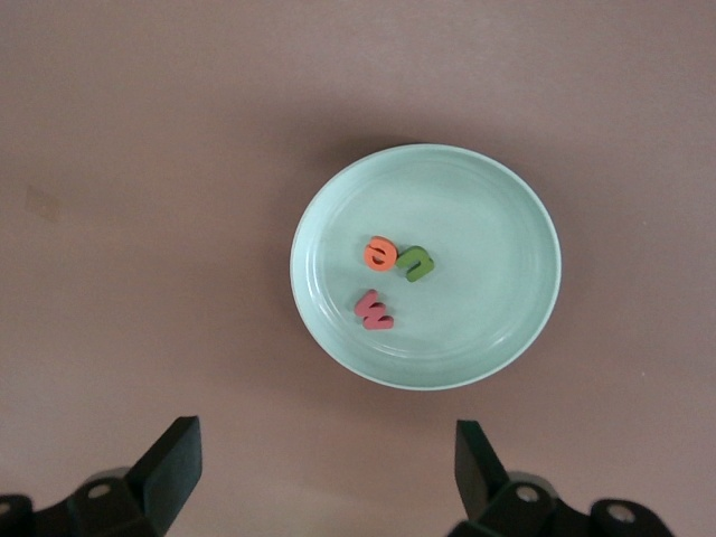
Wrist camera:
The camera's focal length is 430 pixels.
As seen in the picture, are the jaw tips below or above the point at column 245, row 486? above
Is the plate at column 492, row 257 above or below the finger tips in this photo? above
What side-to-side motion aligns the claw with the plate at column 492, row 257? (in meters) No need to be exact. right: 0.11
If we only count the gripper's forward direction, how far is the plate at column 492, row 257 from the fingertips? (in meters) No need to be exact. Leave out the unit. 0.17
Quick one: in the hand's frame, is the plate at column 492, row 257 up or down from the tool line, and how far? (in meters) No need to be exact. up: 0.05
